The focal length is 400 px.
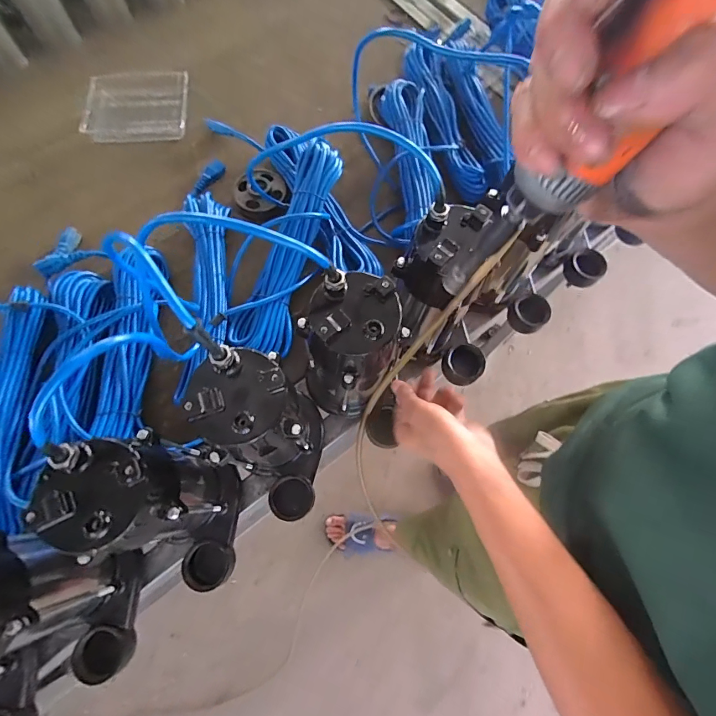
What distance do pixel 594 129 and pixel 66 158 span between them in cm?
85.9

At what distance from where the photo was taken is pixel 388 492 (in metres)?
1.24

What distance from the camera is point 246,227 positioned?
0.998 feet

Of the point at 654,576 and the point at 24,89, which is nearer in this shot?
the point at 654,576

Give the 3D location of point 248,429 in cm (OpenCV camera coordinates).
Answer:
(-9.0, 5.9, 33.4)

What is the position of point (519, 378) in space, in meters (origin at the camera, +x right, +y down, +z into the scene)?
(0.600, 0.075, 1.505)

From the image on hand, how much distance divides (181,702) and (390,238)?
1.35 metres

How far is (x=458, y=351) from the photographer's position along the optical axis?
571mm

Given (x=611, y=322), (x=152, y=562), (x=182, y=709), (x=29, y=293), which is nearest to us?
(x=152, y=562)

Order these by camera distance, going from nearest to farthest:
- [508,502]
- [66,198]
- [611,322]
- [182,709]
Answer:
1. [508,502]
2. [66,198]
3. [182,709]
4. [611,322]

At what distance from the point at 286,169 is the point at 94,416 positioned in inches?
18.72

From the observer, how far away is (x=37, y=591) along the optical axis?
375 millimetres

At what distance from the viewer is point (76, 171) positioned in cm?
70.1

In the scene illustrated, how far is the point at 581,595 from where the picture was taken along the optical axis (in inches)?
12.15

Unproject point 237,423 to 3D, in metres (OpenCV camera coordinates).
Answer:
(-0.098, 0.053, 0.329)

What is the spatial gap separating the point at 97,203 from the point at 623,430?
2.688ft

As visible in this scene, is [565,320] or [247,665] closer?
[247,665]

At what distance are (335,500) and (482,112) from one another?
113.5 centimetres

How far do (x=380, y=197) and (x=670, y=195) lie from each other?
25.58 inches

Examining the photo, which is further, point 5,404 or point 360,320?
point 5,404

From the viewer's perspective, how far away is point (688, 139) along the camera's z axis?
5.78 inches

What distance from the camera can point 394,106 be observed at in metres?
0.71

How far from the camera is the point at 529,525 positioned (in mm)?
339
